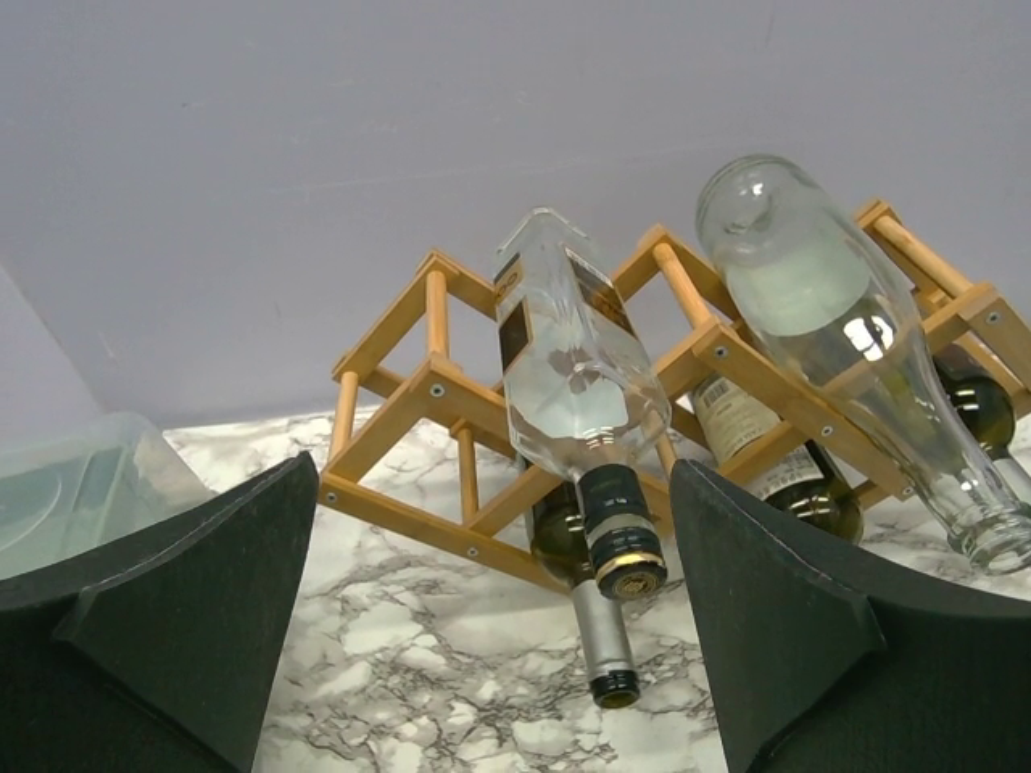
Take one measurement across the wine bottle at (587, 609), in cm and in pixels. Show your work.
Real size ≈ 13.5 cm
Opposite edges: (544, 497), (625, 706)
Size in pixels = √((625 - 544)² + (706 - 497)²) = 224 px
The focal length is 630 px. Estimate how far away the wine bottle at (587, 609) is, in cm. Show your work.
Distance from the camera = focal length · real size / size in pixels = 630 · 13.5 / 224 = 38.0 cm
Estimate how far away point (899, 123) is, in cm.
52.6
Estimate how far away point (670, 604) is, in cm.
47.6
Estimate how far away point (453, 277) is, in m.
0.422
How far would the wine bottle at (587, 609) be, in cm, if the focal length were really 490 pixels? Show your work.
Distance from the camera = focal length · real size / size in pixels = 490 · 13.5 / 224 = 29.5 cm
